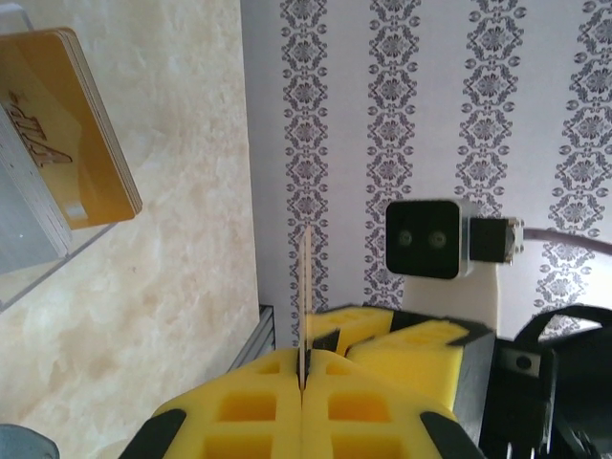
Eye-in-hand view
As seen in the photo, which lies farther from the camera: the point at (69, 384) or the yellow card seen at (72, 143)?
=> The point at (69, 384)
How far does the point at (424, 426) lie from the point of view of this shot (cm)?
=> 6 cm
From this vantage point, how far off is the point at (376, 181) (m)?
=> 0.60 m
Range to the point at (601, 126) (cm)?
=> 51 cm
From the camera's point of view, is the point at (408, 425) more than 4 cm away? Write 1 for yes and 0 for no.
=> 1
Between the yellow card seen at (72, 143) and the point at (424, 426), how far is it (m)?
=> 0.17 m
